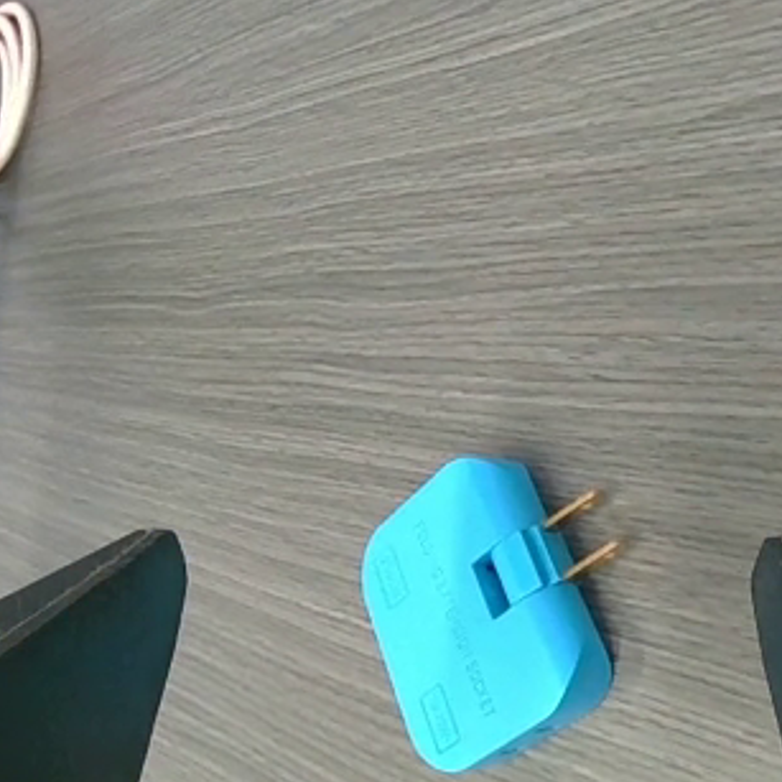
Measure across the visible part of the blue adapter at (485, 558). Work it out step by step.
Real size ~ 6.6 cm
Edges: (453, 461), (544, 736)
Size in pixels = sqrt((544 - 453)**2 + (736 - 461)**2) = 290 px
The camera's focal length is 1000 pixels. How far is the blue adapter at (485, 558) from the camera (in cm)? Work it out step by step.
Depth = focal length * real size / size in pixels = 1000 * 6.6 / 290 = 22.8 cm
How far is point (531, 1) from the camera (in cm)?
25.6
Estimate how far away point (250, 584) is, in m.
0.328
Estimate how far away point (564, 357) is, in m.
0.238
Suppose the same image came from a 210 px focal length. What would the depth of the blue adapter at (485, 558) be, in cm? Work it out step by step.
Depth = focal length * real size / size in pixels = 210 * 6.6 / 290 = 4.8 cm
